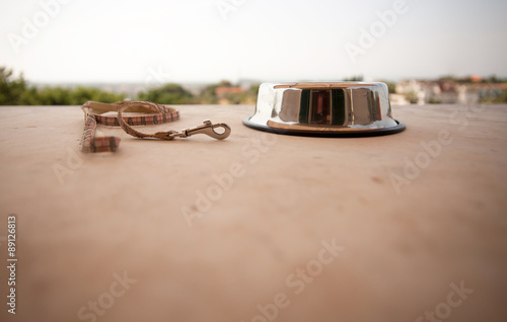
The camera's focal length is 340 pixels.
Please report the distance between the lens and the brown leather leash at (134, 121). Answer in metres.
0.526 m
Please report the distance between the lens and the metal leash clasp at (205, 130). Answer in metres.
0.414 m
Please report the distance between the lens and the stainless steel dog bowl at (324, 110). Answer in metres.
0.439 m
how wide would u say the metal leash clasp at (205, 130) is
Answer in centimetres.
1.6 cm
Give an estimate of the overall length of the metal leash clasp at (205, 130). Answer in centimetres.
7.3 cm
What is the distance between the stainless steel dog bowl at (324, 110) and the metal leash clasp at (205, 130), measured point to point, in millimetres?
156 mm
